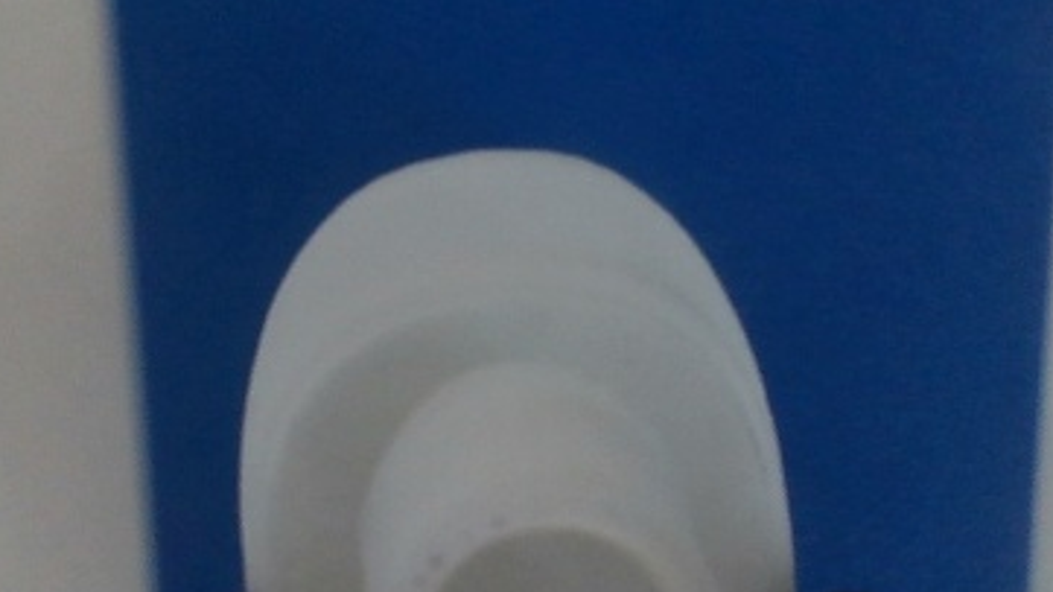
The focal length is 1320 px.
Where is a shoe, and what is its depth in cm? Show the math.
Position in the image: (517, 470)
Edge pixels: (242, 548), (790, 521)
Size in pixels = sqrt((790 - 242)**2 + (548 - 521)**2) = 549 px
Real size ~ 6.4 cm
Distance from the camera = focal length * real size / size in pixels = 1320 * 6.4 / 549 = 15.4 cm
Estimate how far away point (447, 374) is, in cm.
15.4
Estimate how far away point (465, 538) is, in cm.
14.6
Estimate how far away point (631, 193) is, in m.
0.15
